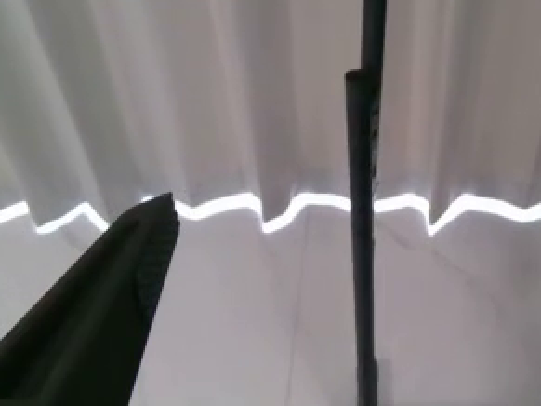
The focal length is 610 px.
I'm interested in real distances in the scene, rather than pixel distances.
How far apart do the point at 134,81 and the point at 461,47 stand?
27.23 inches

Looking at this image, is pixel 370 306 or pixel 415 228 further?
pixel 415 228

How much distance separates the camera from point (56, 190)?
156.2 cm

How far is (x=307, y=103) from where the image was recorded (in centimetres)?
135.1

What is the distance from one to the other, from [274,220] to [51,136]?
0.540 metres

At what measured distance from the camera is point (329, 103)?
4.386 feet

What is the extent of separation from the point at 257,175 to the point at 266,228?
0.148 meters

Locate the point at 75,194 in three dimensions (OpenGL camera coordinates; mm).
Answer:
(-469, 18, -1571)

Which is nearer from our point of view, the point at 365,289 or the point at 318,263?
the point at 365,289

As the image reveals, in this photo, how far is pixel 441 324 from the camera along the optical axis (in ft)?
4.055

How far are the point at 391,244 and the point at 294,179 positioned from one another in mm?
283

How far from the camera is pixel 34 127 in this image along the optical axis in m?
1.439

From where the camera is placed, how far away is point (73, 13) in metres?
1.253

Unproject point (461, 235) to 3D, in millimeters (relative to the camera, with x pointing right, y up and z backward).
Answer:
(471, -79, -1424)

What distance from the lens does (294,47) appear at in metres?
1.270

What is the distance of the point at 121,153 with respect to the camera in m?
1.483

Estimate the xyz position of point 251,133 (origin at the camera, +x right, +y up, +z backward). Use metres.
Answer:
(-0.033, 0.152, -1.355)

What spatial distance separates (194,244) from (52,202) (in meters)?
0.376

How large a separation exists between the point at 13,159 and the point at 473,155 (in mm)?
1060

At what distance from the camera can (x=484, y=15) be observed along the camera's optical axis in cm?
115.8
